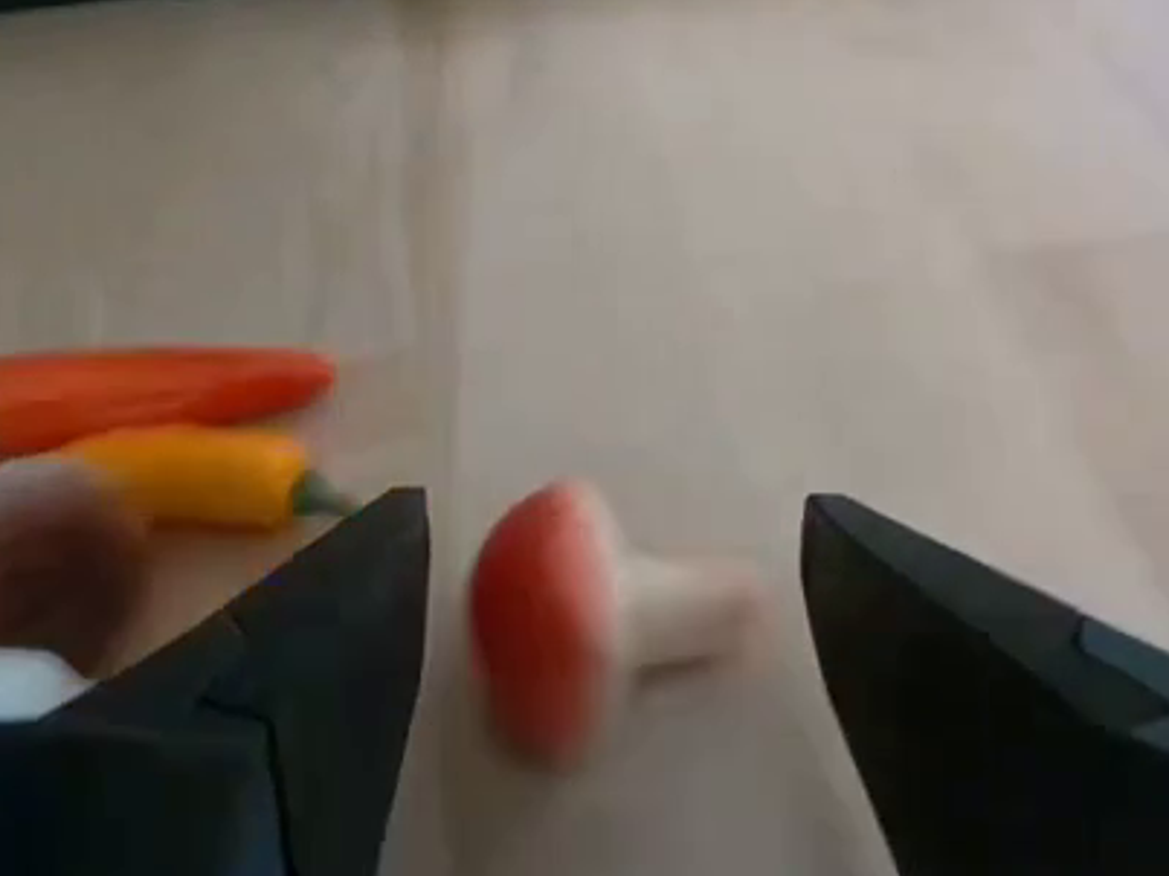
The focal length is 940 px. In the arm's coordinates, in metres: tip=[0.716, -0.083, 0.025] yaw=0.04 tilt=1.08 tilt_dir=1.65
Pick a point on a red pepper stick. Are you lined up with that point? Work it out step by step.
Red pepper stick: at (134, 390)
Spot straight below the gripper: (623, 528)
Error right in the image ≈ -0.066 m
Error up in the image ≈ 0.025 m
Image right, in the arm's axes = (cos(yaw), sin(yaw)) = (cos(0.04), sin(0.04)) = (0.999, 0.040)
Image up, in the arm's axes = (-sin(yaw), cos(yaw)) = (-0.040, 0.999)
Move = error right * image right + error up * image up = -0.066 * (0.999, 0.040) + 0.025 * (-0.040, 0.999) = (-0.067, 0.022) m
Target = tip + move = (0.716, -0.083) + (-0.067, 0.022) = (0.649, -0.061) m
Length of the move = sqrt((-0.067)^2 + 0.022^2) = 0.071 m
Lined up (within 0.02 m)? 0.071 >= 0.02, so no
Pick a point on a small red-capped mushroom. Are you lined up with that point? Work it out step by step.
Small red-capped mushroom: at (569, 613)
Spot straight below the gripper: (623, 528)
Error right in the image ≈ -0.007 m
Error up in the image ≈ -0.013 m
Image right, in the arm's axes = (cos(yaw), sin(yaw)) = (cos(0.04), sin(0.04)) = (0.999, 0.040)
Image up, in the arm's axes = (-sin(yaw), cos(yaw)) = (-0.040, 0.999)
Move = error right * image right + error up * image up = -0.007 * (0.999, 0.040) + (-0.013) * (-0.040, 0.999) = (-0.006, -0.013) m
Target = tip + move = (0.716, -0.083) + (-0.006, -0.013) = (0.710, -0.096) m
Length of the move = sqrt((-0.006)^2 + (-0.013)^2) = 0.014 m
Lined up (within 0.02 m)? 0.014 < 0.02, so yes
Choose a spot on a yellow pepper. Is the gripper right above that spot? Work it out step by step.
Yellow pepper: at (192, 471)
Spot straight below the gripper: (623, 528)
Error right in the image ≈ -0.056 m
Error up in the image ≈ 0.012 m
Image right, in the arm's axes = (cos(yaw), sin(yaw)) = (cos(0.04), sin(0.04)) = (0.999, 0.040)
Image up, in the arm's axes = (-sin(yaw), cos(yaw)) = (-0.040, 0.999)
Move = error right * image right + error up * image up = -0.056 * (0.999, 0.040) + 0.012 * (-0.040, 0.999) = (-0.056, 0.010) m
Target = tip + move = (0.716, -0.083) + (-0.056, 0.010) = (0.660, -0.073) m
Length of the move = sqrt((-0.056)^2 + 0.010^2) = 0.057 m
Lined up (within 0.02 m)? 0.057 >= 0.02, so no
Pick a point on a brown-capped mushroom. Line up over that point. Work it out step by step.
Brown-capped mushroom: at (18, 555)
Spot straight below the gripper: (623, 528)
Error right in the image ≈ -0.068 m
Error up in the image ≈ -0.005 m
Image right, in the arm's axes = (cos(yaw), sin(yaw)) = (cos(0.04), sin(0.04)) = (0.999, 0.040)
Image up, in the arm's axes = (-sin(yaw), cos(yaw)) = (-0.040, 0.999)
Move = error right * image right + error up * image up = -0.068 * (0.999, 0.040) + (-0.005) * (-0.040, 0.999) = (-0.068, -0.008) m
Target = tip + move = (0.716, -0.083) + (-0.068, -0.008) = (0.648, -0.091) m
Length of the move = sqrt((-0.068)^2 + (-0.008)^2) = 0.068 m
Lined up before moving (within 0.02 m)? 0.068 >= 0.02, so no
